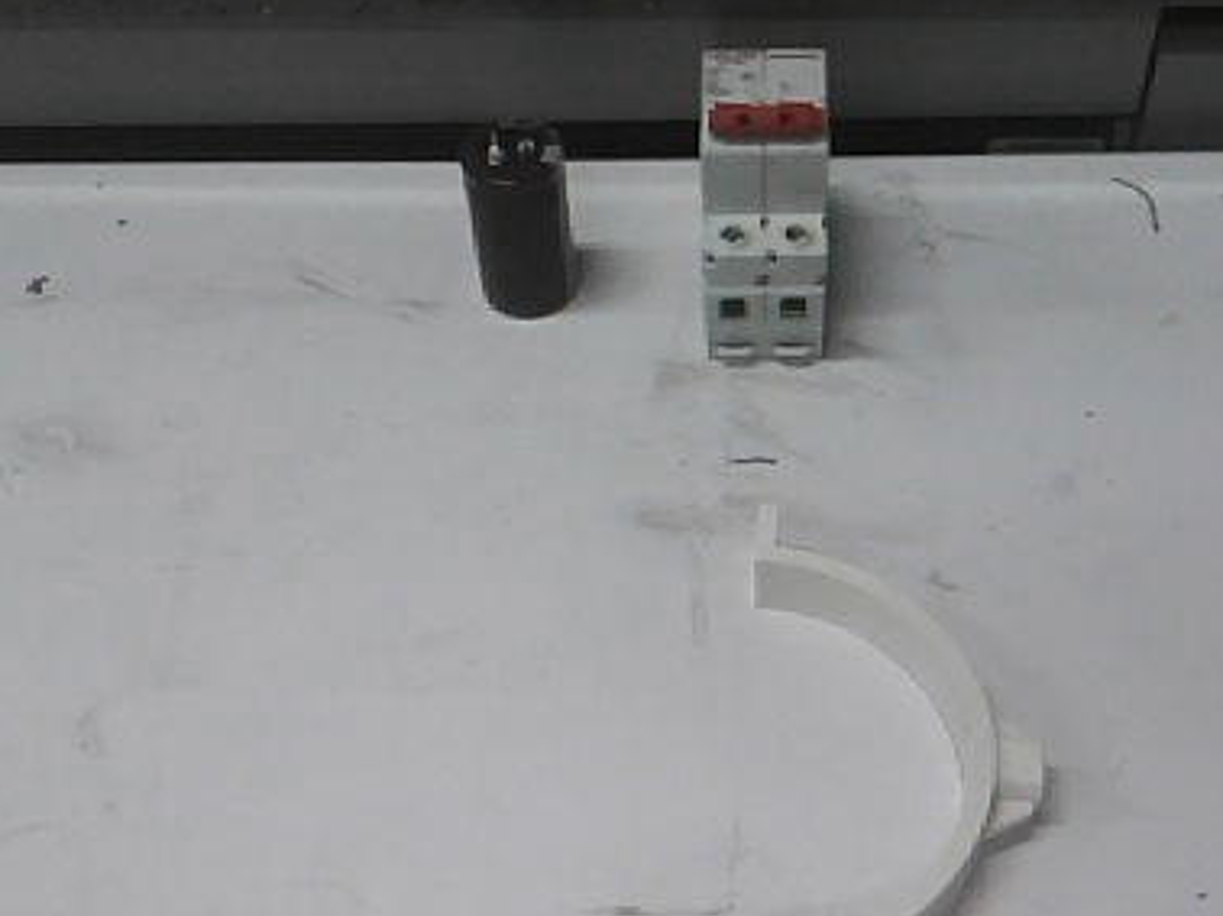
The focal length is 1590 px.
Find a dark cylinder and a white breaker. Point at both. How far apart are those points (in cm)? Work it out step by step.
Dark cylinder: at (512, 163), depth ≈ 45.6 cm
White breaker: at (765, 95), depth ≈ 43.9 cm
Gap across the image ≈ 7.3 cm
Depth gap = 45.6 - 43.9 = 1.7 cm
Distance = √(gap across the image² + depth gap²) = √(7.3² + 1.7²) = 7.5 cm
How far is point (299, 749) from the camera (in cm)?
40.7
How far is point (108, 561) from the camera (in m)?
0.44
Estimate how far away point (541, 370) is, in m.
0.48
